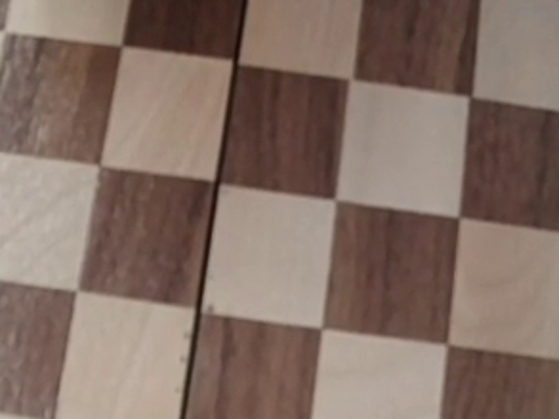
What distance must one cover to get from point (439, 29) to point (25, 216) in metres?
0.112

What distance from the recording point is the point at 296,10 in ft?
0.788

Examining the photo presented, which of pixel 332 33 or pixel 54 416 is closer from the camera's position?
pixel 54 416

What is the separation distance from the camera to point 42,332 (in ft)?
0.723

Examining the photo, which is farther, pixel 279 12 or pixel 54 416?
pixel 279 12

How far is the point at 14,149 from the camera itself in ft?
0.751

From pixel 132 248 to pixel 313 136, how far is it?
51mm

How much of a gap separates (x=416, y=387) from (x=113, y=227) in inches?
3.15

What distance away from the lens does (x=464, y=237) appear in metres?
0.231

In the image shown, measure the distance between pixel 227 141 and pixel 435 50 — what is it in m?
0.057

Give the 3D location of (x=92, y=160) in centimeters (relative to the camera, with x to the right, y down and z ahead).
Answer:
(-4.5, -1.2, 22.9)

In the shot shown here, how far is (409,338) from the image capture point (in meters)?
0.225

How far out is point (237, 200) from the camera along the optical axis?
0.752 ft

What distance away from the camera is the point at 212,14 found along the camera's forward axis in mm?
239

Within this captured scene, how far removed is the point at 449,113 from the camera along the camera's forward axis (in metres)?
0.237

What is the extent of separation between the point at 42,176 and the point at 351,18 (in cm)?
8.5

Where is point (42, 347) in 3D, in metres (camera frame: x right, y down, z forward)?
(-0.055, 0.032, 0.220)

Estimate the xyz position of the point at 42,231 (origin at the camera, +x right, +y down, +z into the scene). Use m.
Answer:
(-0.056, 0.005, 0.225)

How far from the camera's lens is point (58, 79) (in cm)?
23.3
